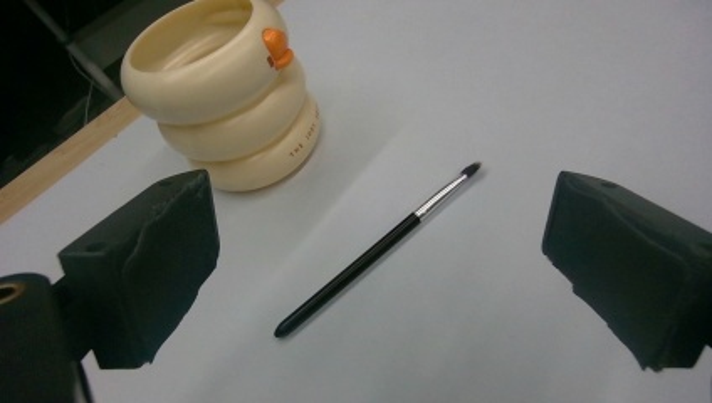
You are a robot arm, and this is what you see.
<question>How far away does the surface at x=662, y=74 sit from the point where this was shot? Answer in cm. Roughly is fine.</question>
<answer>24 centimeters</answer>
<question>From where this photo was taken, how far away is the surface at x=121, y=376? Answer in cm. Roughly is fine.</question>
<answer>20 centimeters</answer>
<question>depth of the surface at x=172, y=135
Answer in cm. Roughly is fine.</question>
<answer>22 centimeters</answer>
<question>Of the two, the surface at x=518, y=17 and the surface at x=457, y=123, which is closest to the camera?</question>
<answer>the surface at x=457, y=123</answer>
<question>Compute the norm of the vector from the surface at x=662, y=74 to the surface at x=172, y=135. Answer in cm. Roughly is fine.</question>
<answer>32 centimeters</answer>
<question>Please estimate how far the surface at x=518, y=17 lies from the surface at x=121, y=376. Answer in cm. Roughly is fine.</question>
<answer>39 centimeters</answer>
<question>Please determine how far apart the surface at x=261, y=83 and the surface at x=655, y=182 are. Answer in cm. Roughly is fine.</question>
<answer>23 centimeters</answer>
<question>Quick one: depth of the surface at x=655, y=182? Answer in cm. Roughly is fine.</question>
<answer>20 centimeters</answer>
